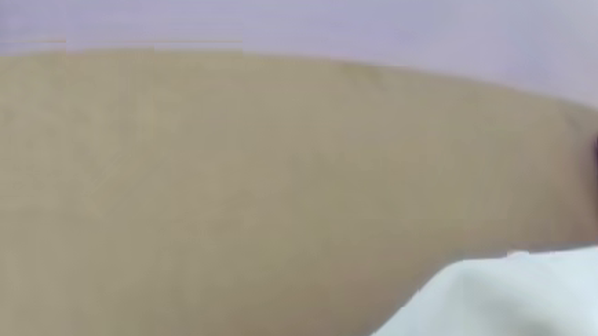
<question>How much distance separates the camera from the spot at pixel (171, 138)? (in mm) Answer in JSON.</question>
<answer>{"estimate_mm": 303}</answer>
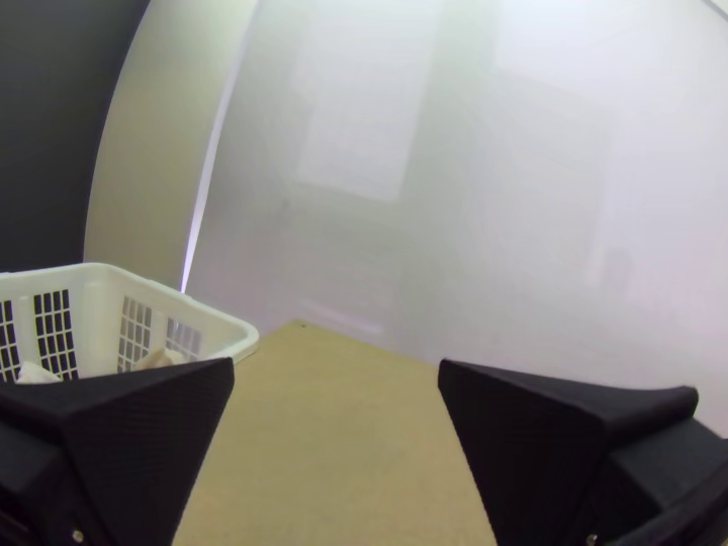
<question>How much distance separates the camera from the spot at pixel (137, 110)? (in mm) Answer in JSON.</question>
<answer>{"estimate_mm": 811}</answer>
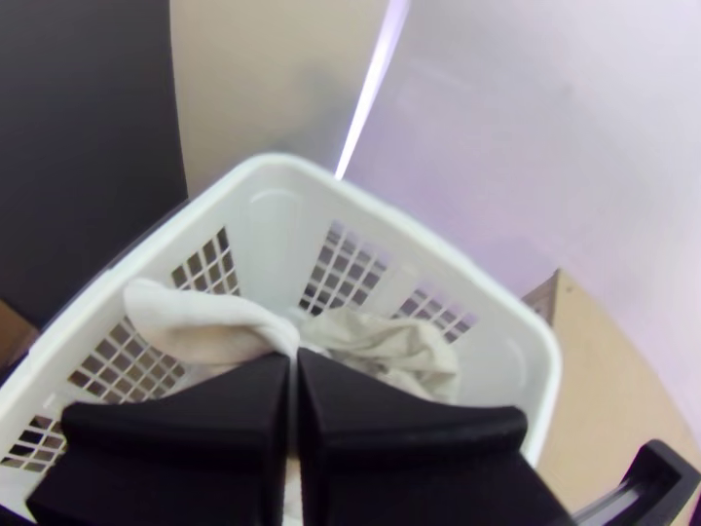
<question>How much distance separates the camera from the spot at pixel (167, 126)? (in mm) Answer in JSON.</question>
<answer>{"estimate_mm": 841}</answer>
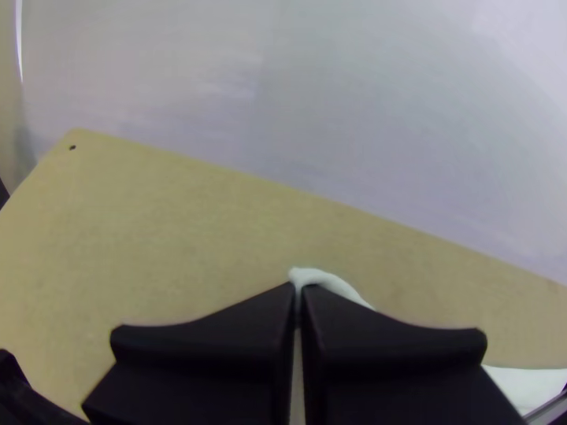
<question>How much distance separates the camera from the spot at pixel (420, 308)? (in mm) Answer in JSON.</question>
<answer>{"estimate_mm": 162}</answer>
